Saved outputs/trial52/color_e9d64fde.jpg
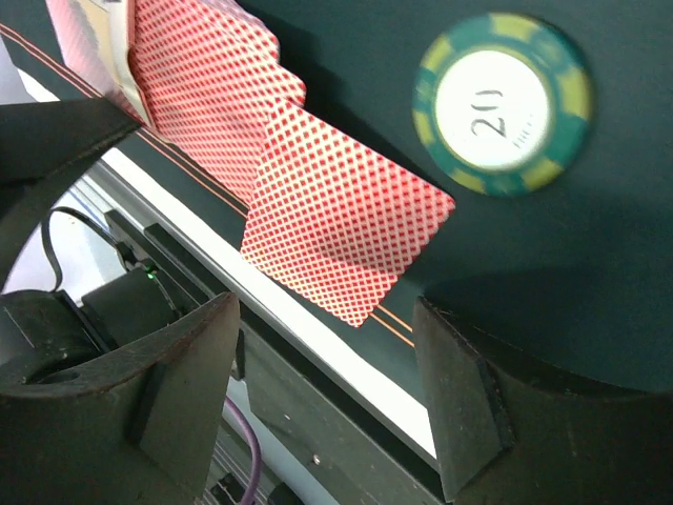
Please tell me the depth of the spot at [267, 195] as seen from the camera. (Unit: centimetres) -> 15.4 cm
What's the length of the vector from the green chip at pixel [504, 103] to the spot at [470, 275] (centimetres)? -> 5.5 cm
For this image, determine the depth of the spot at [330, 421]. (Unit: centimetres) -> 26.9 cm
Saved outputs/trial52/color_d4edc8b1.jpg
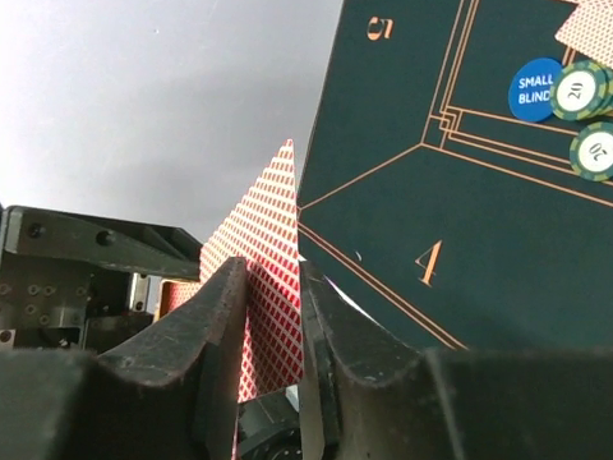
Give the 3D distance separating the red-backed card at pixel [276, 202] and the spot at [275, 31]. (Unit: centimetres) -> 58.2 cm
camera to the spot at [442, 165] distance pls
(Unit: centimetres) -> 47.1 cm
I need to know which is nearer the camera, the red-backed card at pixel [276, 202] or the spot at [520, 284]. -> the red-backed card at pixel [276, 202]
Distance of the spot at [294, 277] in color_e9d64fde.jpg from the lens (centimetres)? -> 17.5 cm
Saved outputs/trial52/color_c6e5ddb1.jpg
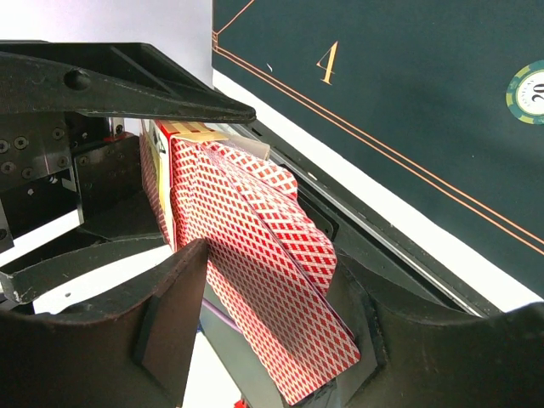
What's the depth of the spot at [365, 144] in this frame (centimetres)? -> 35.1 cm
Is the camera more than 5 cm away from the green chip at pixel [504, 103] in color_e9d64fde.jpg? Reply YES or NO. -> YES
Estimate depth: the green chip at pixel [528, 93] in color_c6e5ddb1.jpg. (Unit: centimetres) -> 21.8 cm
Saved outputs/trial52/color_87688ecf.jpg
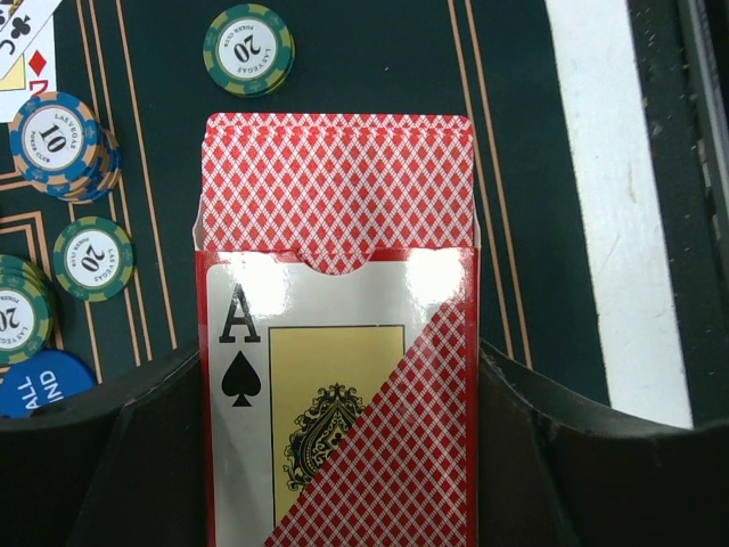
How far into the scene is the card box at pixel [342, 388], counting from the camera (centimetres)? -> 9.9 cm
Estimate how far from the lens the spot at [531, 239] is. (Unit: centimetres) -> 19.6 cm
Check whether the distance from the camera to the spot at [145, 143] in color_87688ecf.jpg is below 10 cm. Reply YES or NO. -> NO
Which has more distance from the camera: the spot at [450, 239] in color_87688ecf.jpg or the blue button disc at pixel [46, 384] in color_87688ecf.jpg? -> the blue button disc at pixel [46, 384] in color_87688ecf.jpg
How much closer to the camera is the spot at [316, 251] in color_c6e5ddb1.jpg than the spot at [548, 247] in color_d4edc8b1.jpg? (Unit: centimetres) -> 27.0 cm
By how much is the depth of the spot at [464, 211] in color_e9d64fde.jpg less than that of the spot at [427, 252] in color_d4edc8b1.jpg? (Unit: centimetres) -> 36.2 cm
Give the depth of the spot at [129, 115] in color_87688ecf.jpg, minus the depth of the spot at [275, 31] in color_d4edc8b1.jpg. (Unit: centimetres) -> -44.8 cm
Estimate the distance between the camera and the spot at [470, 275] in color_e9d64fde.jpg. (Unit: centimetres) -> 12.8 cm
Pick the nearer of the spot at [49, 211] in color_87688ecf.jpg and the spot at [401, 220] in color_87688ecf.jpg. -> the spot at [401, 220] in color_87688ecf.jpg
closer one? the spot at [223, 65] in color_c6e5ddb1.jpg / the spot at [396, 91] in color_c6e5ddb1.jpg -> the spot at [396, 91] in color_c6e5ddb1.jpg
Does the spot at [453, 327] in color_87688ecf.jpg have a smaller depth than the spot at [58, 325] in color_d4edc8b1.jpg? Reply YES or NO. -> YES
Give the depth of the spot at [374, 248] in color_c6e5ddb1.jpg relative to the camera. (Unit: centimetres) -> 38.7 cm
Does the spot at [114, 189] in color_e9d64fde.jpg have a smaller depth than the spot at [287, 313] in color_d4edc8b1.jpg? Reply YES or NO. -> NO
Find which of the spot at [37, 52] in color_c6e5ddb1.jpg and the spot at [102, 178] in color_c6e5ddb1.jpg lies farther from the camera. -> the spot at [102, 178] in color_c6e5ddb1.jpg
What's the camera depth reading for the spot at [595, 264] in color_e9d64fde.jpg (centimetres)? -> 10.0 cm
